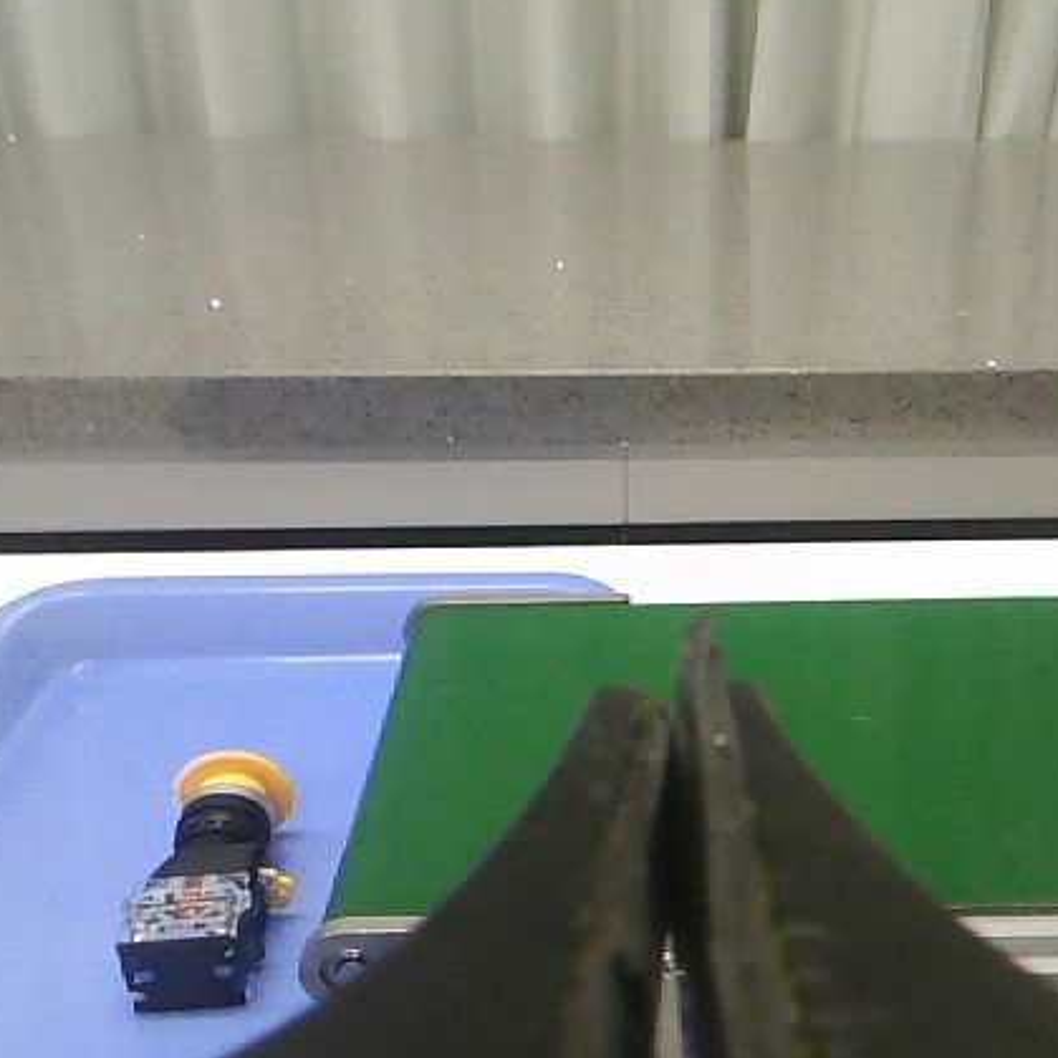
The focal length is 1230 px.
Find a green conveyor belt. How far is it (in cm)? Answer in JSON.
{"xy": [948, 738], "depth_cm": 37.9}
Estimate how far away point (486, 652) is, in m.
0.422
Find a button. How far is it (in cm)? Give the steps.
Location: (210, 862)
Edge pixels: (162, 1010), (268, 759)
Apparent size = √((268 − 162)² + (1010 − 759)²) = 272 px
Actual size ≈ 8.3 cm
Distance = focal length × actual size / apparent size = 1230 × 8.3 / 272 = 37.5 cm
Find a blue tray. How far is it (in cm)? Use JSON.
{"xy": [13, 693], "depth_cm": 48.8}
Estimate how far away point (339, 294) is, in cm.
69.4
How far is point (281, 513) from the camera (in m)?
0.617
